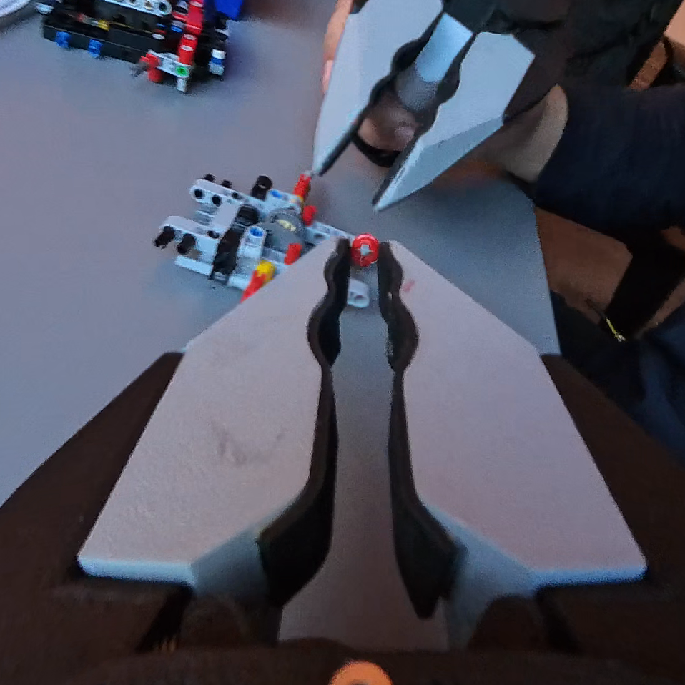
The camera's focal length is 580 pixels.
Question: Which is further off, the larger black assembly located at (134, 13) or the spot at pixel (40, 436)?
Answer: The larger black assembly located at (134, 13).

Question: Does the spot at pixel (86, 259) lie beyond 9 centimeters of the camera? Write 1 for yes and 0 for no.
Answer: 1

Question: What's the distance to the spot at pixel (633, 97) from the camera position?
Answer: 37.0 centimeters.

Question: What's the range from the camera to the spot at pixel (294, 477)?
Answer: 7.7 centimeters.

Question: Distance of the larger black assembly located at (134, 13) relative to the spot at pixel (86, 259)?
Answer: 18.5 centimeters.

